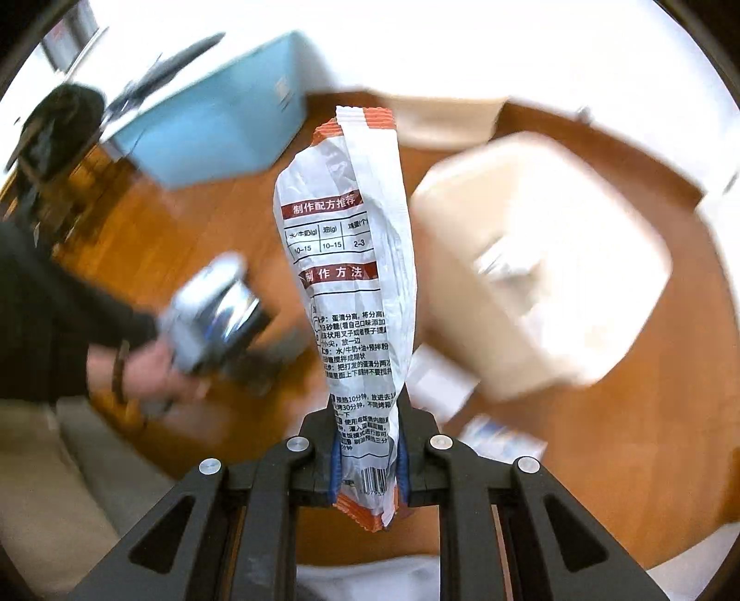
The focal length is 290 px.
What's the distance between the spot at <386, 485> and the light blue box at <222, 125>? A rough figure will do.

78cm

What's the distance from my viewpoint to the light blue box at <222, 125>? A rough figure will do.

53cm

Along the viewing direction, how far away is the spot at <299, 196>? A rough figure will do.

8cm

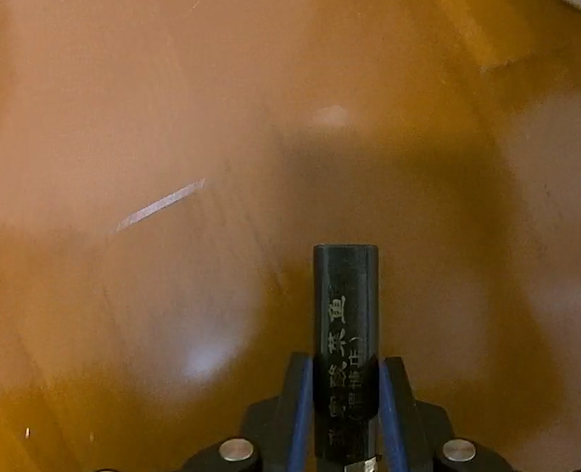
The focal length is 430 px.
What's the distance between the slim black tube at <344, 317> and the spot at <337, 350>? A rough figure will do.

1cm

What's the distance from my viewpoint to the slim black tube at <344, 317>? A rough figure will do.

12cm

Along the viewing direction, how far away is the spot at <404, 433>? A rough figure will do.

8cm

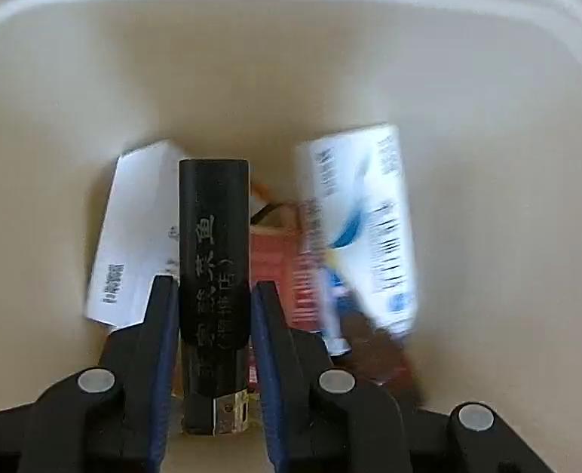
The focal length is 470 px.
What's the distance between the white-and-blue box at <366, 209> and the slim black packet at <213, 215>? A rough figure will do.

17cm

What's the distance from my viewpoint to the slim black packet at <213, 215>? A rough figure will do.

12cm

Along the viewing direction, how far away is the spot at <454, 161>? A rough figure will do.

26cm

